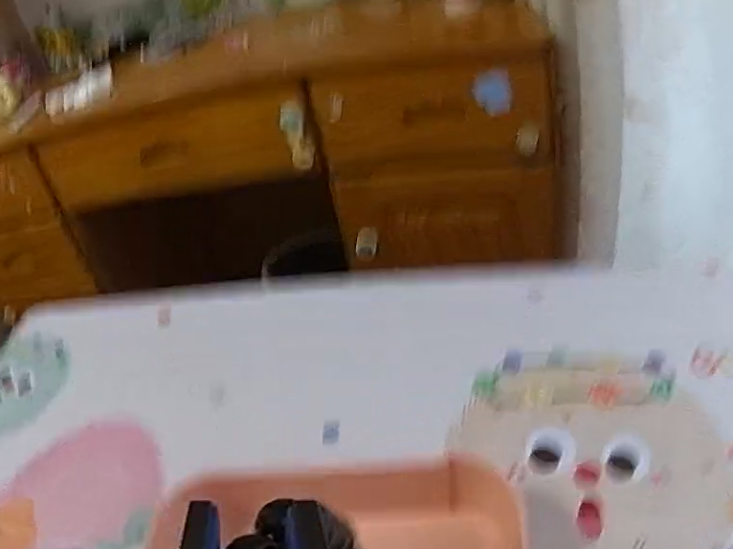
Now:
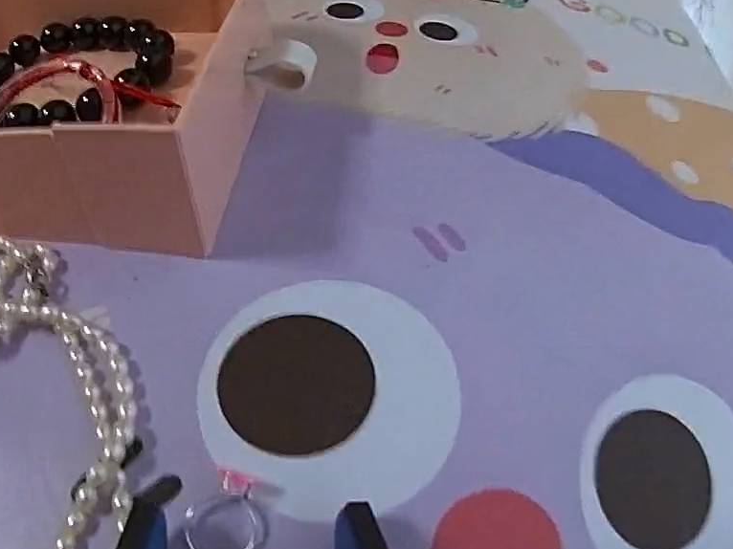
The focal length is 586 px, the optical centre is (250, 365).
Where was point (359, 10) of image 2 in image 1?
[556, 457]
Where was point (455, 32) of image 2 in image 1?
[633, 464]
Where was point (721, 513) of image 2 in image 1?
out of view
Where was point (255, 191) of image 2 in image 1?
out of view
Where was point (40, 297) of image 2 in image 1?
out of view
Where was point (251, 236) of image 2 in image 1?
out of view
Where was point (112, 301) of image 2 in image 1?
out of view
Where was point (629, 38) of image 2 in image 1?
out of view
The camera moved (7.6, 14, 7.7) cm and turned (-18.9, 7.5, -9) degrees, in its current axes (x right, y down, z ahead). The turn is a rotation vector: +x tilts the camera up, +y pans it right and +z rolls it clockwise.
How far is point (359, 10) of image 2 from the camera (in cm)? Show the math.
Same point in image 1: (556, 457)
Lens distortion: too large to triangulate
Estimated depth ≈ 23.7 cm
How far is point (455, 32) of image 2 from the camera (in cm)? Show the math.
Same point in image 1: (633, 464)
Lens distortion: too large to triangulate
Estimated depth ≈ 22.4 cm
